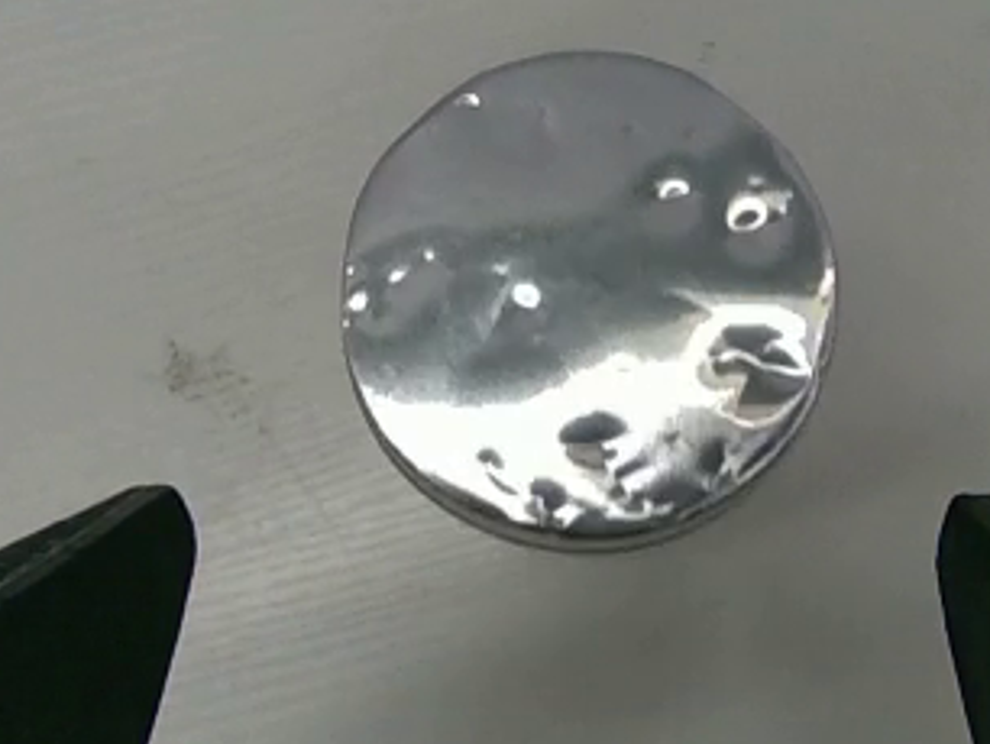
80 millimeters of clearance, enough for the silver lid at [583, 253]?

Yes.

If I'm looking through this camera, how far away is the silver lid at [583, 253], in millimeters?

143

